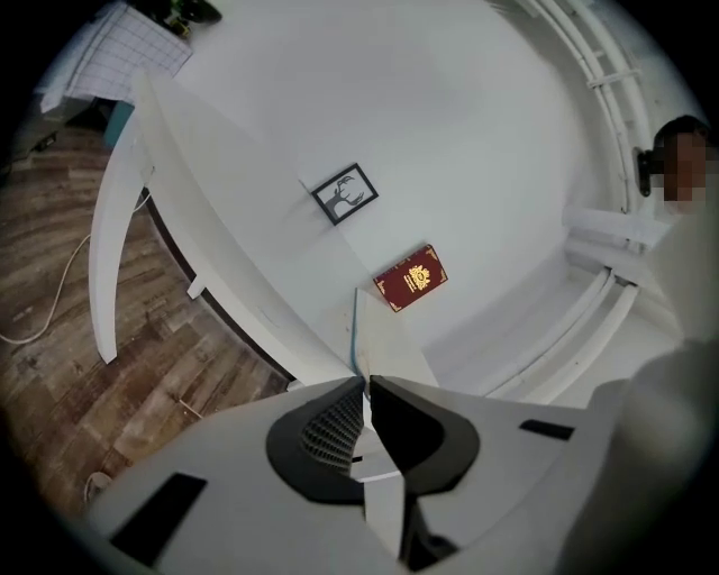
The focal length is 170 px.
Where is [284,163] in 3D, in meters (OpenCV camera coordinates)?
(-0.275, -0.452, 0.502)

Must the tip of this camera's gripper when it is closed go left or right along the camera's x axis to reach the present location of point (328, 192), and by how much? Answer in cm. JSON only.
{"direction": "left", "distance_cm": 12.1}

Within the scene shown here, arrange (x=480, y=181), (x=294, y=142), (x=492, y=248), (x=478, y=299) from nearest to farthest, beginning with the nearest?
(x=294, y=142)
(x=480, y=181)
(x=492, y=248)
(x=478, y=299)

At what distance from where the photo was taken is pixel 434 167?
53.5 cm

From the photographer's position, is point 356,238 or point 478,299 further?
point 478,299

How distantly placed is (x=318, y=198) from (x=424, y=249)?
429 mm

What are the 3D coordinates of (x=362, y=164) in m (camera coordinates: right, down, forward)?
(0.005, -0.441, 0.526)

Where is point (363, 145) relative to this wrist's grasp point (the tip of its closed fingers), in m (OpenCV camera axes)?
(0.001, -0.562, 0.389)

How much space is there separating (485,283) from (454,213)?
0.371 meters

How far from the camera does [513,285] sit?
0.718 meters

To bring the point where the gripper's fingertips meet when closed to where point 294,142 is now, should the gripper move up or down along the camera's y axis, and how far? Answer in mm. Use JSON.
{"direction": "up", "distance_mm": 578}

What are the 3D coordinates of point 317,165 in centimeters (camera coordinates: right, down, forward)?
(-15.5, -43.6, 51.6)

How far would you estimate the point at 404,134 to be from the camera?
48.5 cm

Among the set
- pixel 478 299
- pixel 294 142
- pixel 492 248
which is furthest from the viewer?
pixel 478 299

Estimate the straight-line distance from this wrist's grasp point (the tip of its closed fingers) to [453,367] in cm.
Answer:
103.2

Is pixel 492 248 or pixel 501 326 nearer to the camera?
pixel 492 248

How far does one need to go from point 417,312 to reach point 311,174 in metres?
0.705

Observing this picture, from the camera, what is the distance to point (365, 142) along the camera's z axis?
1.622ft

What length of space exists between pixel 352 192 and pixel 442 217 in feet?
1.177

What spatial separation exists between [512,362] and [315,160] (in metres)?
1.138

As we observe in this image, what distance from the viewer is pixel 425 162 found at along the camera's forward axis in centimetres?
52.7

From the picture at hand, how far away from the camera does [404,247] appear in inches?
25.23

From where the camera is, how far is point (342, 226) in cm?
60.2

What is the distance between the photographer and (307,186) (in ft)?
1.775

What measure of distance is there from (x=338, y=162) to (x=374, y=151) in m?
0.135

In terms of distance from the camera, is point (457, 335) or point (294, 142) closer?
point (294, 142)

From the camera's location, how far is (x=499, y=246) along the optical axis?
0.647 meters
